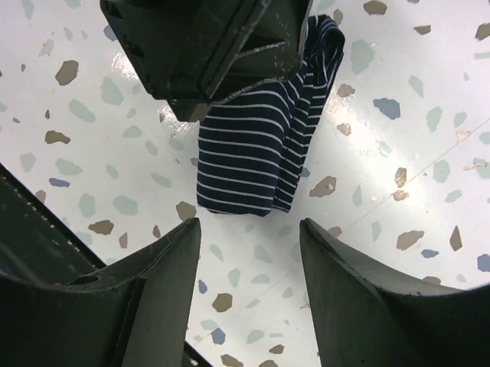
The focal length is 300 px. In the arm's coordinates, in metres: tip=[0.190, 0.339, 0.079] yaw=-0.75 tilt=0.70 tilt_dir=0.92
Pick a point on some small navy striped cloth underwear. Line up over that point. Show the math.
Small navy striped cloth underwear: pixel (256, 135)
Where the gripper would land: (253, 208)
Error right in the image: about 0.002 m
Error up in the image: about 0.044 m
Image right, in the arm's axes = (cos(yaw), sin(yaw)) = (cos(-0.75), sin(-0.75)) = (0.732, -0.682)
Image up, in the arm's axes = (-sin(yaw), cos(yaw)) = (0.682, 0.732)
Move = error right * image right + error up * image up = 0.002 * (0.732, -0.682) + 0.044 * (0.682, 0.732) = (0.031, 0.031) m
Target = tip + move = (0.190, 0.339) + (0.031, 0.031) = (0.221, 0.370) m
Distance to move = sqrt(0.031^2 + 0.031^2) = 0.044 m
Lined up before the move (within 0.02 m)? 0.044 >= 0.02, so no
